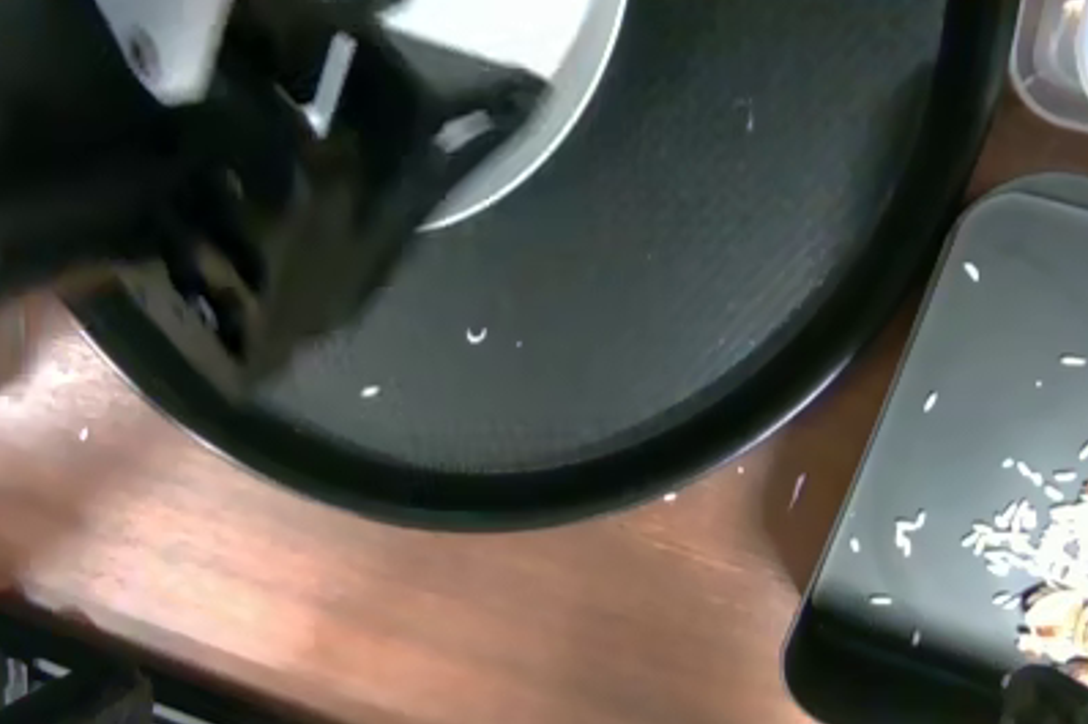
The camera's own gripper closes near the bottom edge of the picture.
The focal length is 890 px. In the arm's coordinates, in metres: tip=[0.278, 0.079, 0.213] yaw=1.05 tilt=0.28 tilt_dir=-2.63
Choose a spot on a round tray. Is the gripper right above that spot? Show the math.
Round tray: pixel (799, 249)
Spot straight below the gripper: (728, 306)
Gap right in the picture ≈ 0.022 m
Gap up in the picture ≈ 0.021 m
Picture right, in the arm's axes = (cos(yaw), sin(yaw)) = (cos(1.05), sin(1.05)) = (0.498, 0.867)
Picture up, in the arm's axes = (-sin(yaw), cos(yaw)) = (-0.867, 0.498)
Move = gap right × picture right + gap up × picture up = 0.022 × (0.498, 0.867) + 0.021 × (-0.867, 0.498) = (-0.007, 0.030) m
Goal = tip + move = (0.278, 0.079) + (-0.007, 0.030) = (0.271, 0.109) m
Distance to move = √((-0.007)² + 0.030²) = 0.031 m
Lined up (within 0.02 m)? 0.031 ≥ 0.02, so no
